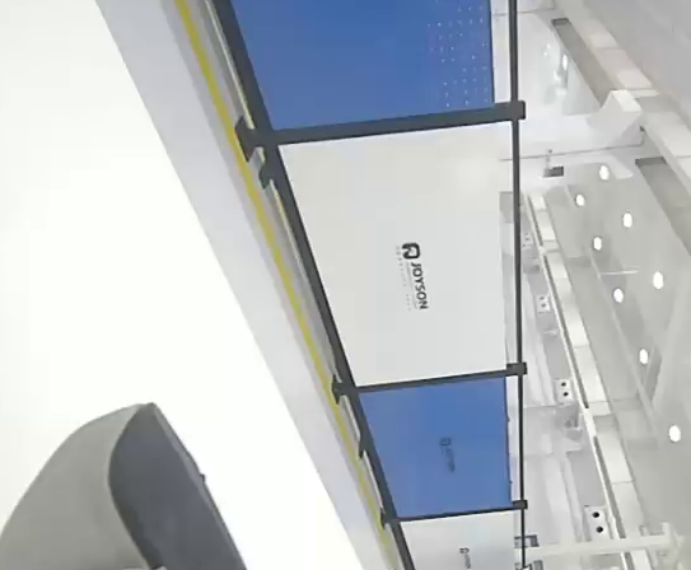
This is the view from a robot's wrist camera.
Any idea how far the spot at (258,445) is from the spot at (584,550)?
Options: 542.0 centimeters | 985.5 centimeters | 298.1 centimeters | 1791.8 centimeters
542.0 centimeters
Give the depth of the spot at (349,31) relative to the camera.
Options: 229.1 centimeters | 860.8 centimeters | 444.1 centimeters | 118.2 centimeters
229.1 centimeters
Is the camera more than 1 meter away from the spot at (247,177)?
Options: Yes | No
Yes
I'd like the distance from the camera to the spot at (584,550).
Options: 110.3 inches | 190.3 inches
190.3 inches
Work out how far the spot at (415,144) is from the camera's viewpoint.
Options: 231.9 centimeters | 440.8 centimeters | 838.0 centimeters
231.9 centimeters
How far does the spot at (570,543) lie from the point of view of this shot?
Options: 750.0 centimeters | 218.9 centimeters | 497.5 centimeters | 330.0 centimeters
497.5 centimeters
